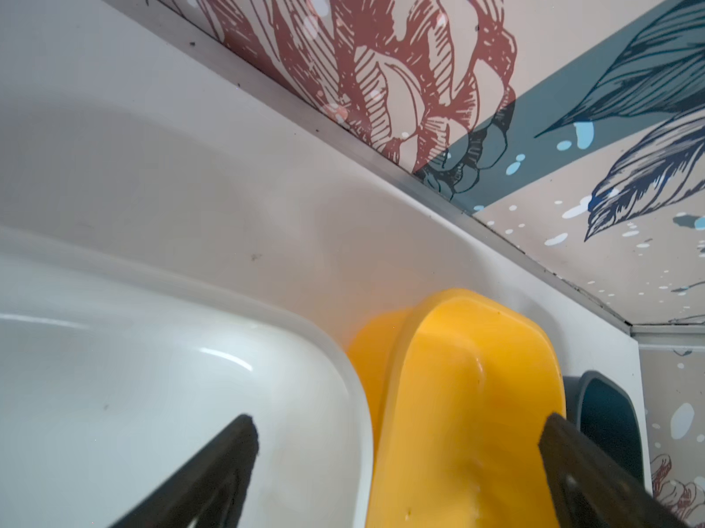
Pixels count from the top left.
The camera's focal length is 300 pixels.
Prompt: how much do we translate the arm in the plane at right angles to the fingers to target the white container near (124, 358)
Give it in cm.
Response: left: 10.3 centimeters, then up: 0.5 centimeters

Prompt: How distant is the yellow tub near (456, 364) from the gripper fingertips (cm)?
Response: 14.8 centimeters

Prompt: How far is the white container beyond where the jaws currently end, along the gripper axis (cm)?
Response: 2.5 centimeters

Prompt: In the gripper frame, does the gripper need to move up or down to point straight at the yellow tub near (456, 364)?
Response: down

